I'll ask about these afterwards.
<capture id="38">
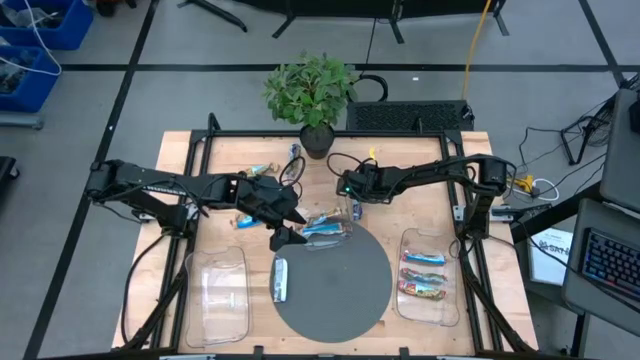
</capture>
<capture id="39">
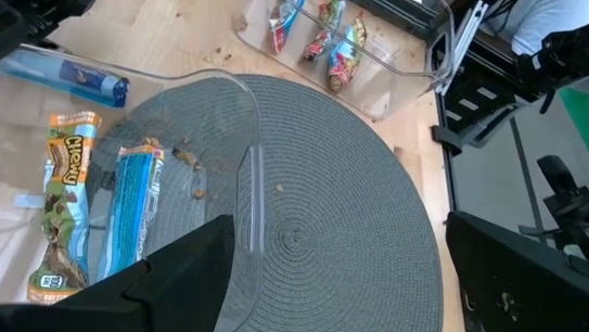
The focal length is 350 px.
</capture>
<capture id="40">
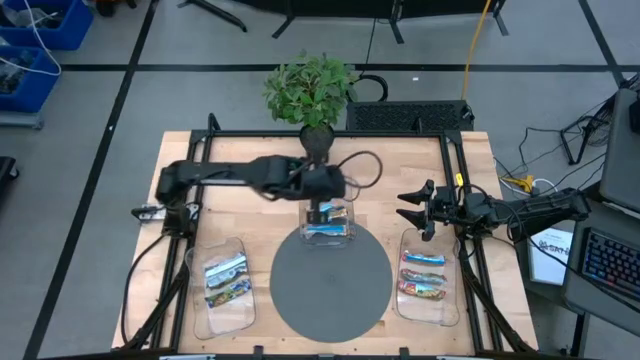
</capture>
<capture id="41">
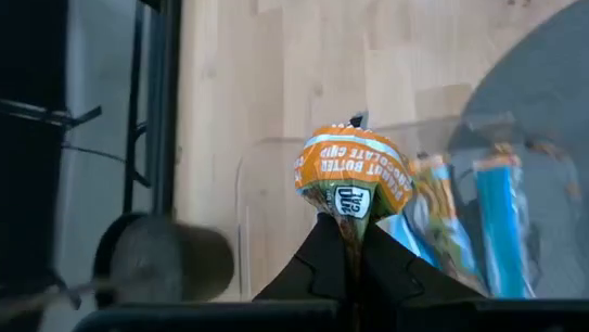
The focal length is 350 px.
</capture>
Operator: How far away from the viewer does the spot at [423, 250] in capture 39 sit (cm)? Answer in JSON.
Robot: {"answer_cm": 40.3}
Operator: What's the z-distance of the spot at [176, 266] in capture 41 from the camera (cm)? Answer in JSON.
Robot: {"answer_cm": 32.6}
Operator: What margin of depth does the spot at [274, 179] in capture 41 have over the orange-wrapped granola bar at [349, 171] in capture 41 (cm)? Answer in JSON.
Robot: {"answer_cm": 29.8}
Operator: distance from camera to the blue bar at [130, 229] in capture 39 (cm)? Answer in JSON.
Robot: {"answer_cm": 25.3}
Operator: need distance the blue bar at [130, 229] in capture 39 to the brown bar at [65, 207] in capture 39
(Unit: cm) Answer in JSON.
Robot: {"answer_cm": 4.3}
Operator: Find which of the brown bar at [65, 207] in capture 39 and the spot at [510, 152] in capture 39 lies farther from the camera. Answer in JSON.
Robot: {"answer": "spot at [510, 152] in capture 39"}
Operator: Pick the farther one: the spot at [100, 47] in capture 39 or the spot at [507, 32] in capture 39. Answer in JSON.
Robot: {"answer": "spot at [507, 32] in capture 39"}
